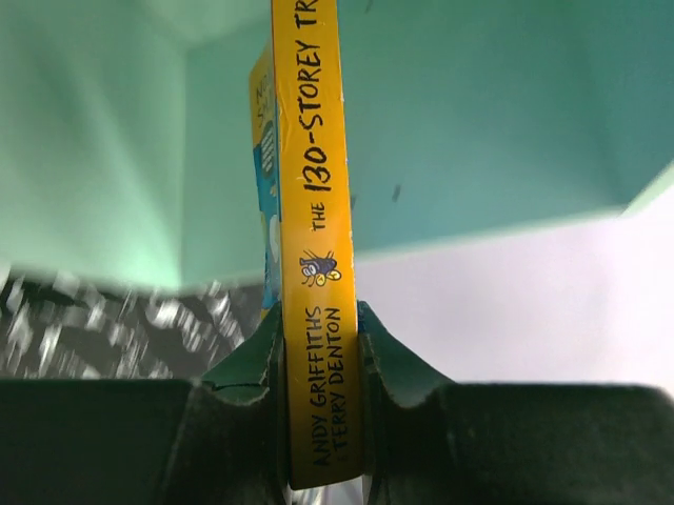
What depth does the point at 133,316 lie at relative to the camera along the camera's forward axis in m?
0.304

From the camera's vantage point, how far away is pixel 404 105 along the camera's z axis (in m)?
0.299

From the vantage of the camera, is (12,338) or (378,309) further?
(378,309)

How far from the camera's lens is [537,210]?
0.814 ft

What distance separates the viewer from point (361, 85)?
31.7cm

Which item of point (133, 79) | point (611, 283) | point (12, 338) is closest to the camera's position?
point (12, 338)

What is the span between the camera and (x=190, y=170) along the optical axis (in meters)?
0.337

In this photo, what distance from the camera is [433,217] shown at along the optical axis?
10.65 inches

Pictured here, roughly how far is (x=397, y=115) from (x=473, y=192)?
0.083m

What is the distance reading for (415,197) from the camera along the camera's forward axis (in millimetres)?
277

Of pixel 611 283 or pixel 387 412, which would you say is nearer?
pixel 387 412

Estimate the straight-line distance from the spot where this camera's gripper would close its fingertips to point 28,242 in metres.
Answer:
0.185

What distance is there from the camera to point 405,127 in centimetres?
29.3

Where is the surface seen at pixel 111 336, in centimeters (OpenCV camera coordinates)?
(-15.8, 5.5, 28.3)

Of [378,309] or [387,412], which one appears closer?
[387,412]

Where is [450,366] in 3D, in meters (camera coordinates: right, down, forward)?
(0.162, 0.160, 0.593)

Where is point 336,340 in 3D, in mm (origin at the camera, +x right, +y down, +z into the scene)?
(-1, 21, 105)

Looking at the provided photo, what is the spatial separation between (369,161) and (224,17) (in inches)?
7.38

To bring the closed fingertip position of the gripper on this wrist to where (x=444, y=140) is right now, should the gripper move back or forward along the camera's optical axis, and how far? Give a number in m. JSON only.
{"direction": "forward", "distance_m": 0.131}

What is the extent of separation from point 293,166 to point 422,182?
0.606ft

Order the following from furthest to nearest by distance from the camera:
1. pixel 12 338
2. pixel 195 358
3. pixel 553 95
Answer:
pixel 195 358 → pixel 553 95 → pixel 12 338

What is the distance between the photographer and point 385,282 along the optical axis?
54.1 cm

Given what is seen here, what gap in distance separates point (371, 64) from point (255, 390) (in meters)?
0.307

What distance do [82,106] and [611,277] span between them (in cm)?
54.1

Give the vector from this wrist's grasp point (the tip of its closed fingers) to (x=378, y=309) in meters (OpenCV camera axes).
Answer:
(0.057, 0.055, 0.419)

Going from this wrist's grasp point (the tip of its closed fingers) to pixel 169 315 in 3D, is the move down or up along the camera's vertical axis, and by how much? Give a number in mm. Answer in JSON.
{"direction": "down", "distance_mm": 30}

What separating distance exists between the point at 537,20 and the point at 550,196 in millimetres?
122
